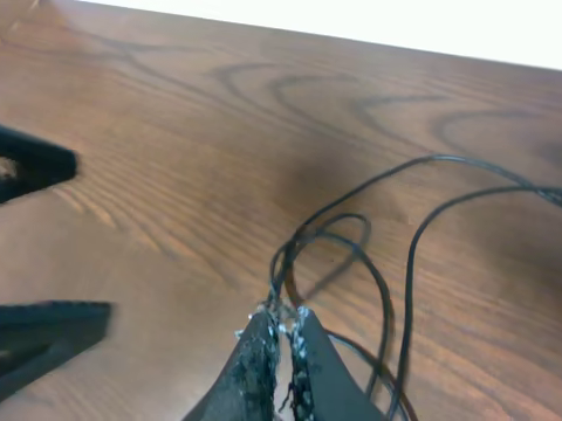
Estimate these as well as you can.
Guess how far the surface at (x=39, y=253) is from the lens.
~45.9 cm.
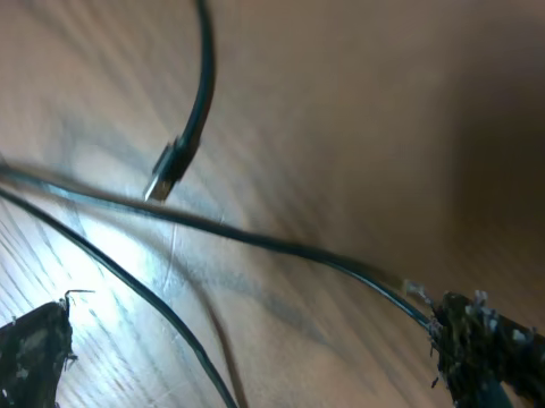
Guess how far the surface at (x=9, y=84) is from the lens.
~18.6 cm.
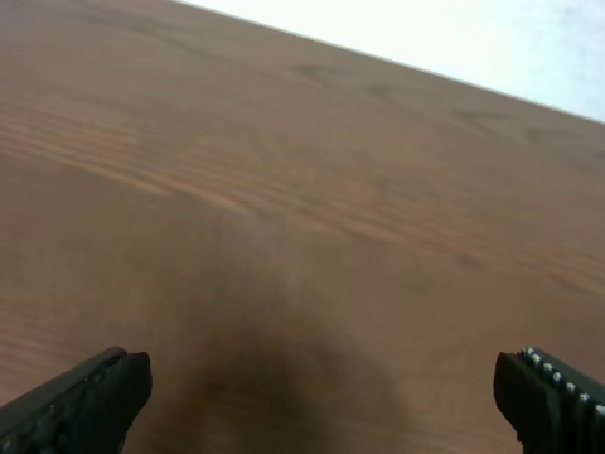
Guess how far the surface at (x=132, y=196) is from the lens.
~29.0 cm.
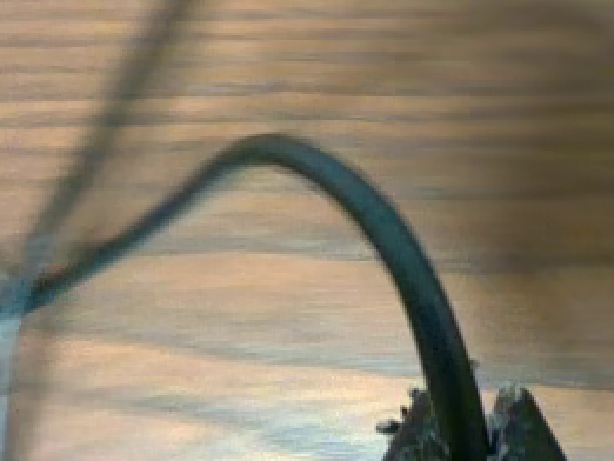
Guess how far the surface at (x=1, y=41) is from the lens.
~21.0 cm.
